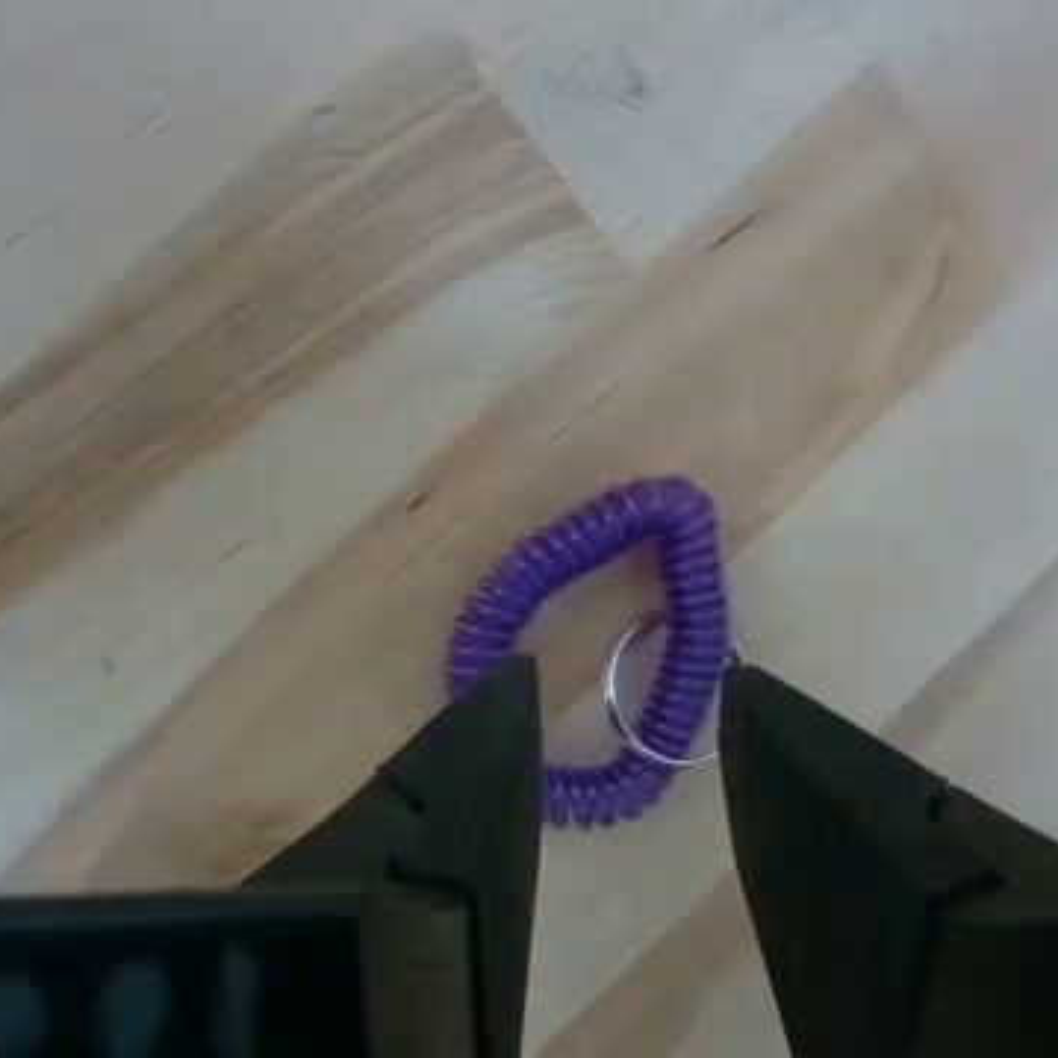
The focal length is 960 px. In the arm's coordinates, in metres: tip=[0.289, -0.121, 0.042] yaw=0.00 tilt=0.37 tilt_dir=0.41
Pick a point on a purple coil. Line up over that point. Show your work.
Purple coil: at (649, 511)
Going straight down, the gripper lands at: (548, 620)
Offset right in the image: about 0.014 m
Offset up in the image: about 0.017 m
Image right, in the arm's axes = (cos(yaw), sin(yaw)) = (cos(0.00), sin(0.00)) = (1.000, 0.000)
Image up, in the arm's axes = (-sin(yaw), cos(yaw)) = (0.000, 1.000)
Move = offset right * image right + offset up * image up = 0.014 * (1.000, 0.000) + 0.017 * (0.000, 1.000) = (0.014, 0.017) m
Target = tip + move = (0.289, -0.121) + (0.014, 0.017) = (0.303, -0.104) m
Distance to move = sqrt(0.014^2 + 0.017^2) = 0.022 m
Already lined up (within 0.02 m)? 0.022 >= 0.02, so no
